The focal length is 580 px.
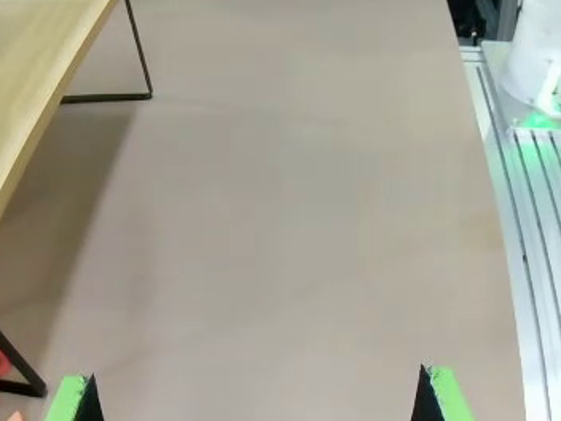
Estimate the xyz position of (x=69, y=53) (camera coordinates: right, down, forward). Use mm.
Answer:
(-192, -145, 493)

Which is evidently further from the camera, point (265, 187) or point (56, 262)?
point (265, 187)

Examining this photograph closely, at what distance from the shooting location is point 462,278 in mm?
501

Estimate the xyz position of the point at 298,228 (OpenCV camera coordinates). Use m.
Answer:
(0.018, 0.017, 0.551)

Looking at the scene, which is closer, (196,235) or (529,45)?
(196,235)

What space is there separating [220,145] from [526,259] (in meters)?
0.402

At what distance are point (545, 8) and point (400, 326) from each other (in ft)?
1.829

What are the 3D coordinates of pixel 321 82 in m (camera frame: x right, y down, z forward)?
(0.051, -0.158, 0.704)

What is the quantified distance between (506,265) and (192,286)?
288 mm

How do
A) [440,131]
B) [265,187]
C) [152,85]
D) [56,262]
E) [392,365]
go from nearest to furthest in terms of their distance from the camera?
[392,365] → [56,262] → [265,187] → [440,131] → [152,85]

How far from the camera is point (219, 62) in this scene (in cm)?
74.7

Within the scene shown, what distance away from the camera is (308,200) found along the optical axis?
57.5 cm

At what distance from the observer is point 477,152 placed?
60.8cm

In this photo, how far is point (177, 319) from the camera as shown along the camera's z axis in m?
0.489

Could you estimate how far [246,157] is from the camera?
2.038 feet

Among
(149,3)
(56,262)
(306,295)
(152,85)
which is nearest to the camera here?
(306,295)

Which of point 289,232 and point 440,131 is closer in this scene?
point 289,232

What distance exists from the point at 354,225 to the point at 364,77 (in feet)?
0.788

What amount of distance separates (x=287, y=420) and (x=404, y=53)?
50.9cm

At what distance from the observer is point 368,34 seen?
771 mm

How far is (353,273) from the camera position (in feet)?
1.680

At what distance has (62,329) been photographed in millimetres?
487

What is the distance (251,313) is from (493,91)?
61.7cm
